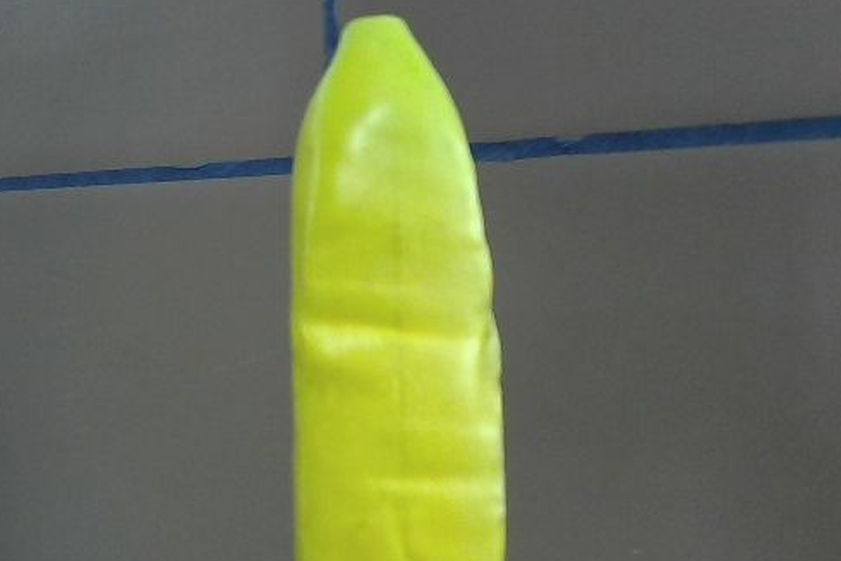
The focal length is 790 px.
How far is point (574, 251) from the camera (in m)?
0.392
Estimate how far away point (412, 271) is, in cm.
11.4
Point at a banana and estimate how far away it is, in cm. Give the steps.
Pixel: (399, 462)
Edges: (294, 369), (500, 367)
Size in pixels = sqrt((500 - 294)**2 + (369 - 367)**2) = 206 px
True size ~ 3.1 cm
Depth = focal length * true size / size in pixels = 790 * 3.1 / 206 = 11.9 cm
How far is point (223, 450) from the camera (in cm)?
48.2
